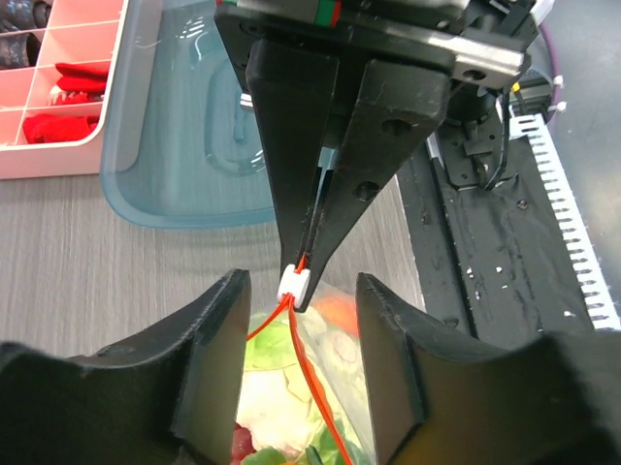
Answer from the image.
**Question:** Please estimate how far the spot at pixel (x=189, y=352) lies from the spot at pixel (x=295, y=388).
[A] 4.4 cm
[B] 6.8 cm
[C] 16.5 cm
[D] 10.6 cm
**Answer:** C

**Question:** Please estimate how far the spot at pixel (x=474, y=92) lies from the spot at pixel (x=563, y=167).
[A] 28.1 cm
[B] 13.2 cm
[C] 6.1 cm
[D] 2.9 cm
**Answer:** B

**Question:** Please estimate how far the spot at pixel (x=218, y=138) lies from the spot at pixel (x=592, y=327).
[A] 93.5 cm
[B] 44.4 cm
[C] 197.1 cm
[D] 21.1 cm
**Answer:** B

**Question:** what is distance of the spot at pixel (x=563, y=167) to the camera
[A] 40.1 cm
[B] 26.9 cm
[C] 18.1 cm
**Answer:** A

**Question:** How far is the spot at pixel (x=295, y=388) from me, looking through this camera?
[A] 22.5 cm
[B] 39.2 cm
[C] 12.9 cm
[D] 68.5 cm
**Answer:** A

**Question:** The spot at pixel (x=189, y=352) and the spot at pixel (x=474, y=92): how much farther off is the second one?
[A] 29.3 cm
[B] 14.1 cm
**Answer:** A

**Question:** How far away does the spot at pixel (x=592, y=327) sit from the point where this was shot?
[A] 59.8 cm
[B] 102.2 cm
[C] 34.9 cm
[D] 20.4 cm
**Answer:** C

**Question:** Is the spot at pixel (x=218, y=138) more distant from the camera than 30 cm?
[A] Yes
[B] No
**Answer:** A

